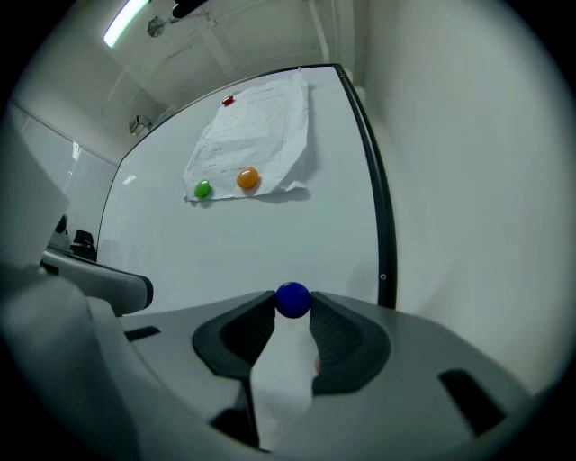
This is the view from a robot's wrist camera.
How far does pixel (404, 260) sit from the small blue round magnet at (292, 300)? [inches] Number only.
4.7
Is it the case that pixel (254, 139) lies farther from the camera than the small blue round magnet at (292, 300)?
yep
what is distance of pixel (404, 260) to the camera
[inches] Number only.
4.6
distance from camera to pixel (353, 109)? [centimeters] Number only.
16.1
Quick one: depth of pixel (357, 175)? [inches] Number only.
5.5
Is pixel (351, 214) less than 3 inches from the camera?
nope
